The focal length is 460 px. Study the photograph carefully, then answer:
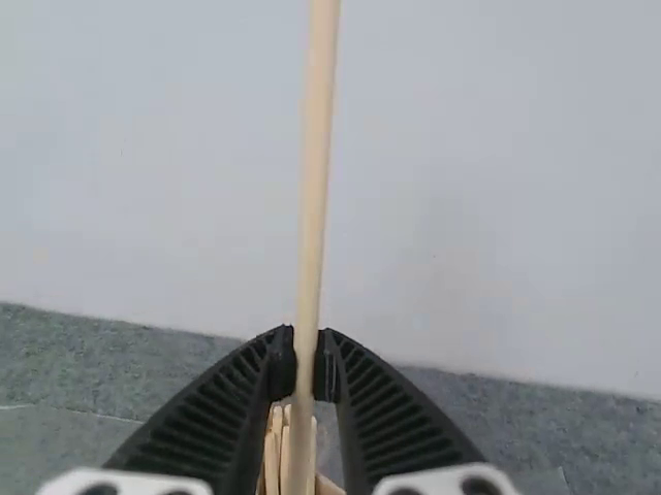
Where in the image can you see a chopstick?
(315,155)

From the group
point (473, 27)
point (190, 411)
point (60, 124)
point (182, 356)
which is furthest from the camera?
point (182, 356)

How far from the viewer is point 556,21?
29.3 centimetres

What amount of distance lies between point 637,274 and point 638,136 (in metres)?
0.129

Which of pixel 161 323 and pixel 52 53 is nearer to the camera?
pixel 52 53

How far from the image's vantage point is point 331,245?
417mm

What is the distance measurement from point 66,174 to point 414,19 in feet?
1.030

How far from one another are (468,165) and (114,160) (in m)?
0.289

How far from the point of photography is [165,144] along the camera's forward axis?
37.7 centimetres

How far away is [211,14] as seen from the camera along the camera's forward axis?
31.5cm

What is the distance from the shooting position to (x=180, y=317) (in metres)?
0.489

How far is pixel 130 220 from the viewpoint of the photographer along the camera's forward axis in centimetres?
42.5

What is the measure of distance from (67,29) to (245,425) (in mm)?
355

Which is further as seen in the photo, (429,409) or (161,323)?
(161,323)

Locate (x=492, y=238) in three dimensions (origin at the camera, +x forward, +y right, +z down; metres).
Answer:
(0.395, 0.128, -0.008)

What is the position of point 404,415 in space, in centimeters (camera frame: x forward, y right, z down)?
(9.2, 1.3, 3.3)

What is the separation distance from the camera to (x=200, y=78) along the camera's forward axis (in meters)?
0.342

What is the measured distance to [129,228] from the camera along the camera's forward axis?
431 millimetres
